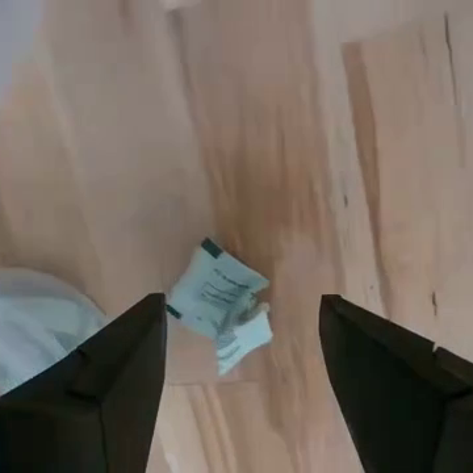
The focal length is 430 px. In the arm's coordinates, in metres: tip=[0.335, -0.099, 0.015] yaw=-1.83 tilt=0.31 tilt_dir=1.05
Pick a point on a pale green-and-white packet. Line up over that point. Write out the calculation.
Pale green-and-white packet: pixel (221, 305)
Spot straight below the gripper: (263, 283)
Offset right in the image ≈ -0.012 m
Offset up in the image ≈ -0.008 m
Image right, in the arm's axes = (cos(yaw), sin(yaw)) = (cos(-1.83), sin(-1.83)) = (-0.256, -0.967)
Image up, in the arm's axes = (-sin(yaw), cos(yaw)) = (0.967, -0.256)
Move = offset right * image right + offset up * image up = -0.012 * (-0.256, -0.967) + (-0.008) * (0.967, -0.256) = (-0.005, 0.014) m
New position = tip + move = (0.335, -0.099) + (-0.005, 0.014) = (0.330, -0.085) m
Distance to move = sqrt((-0.005)^2 + 0.014^2) = 0.015 m
Already lined up (within 0.02 m)? 0.015 < 0.02, so yes
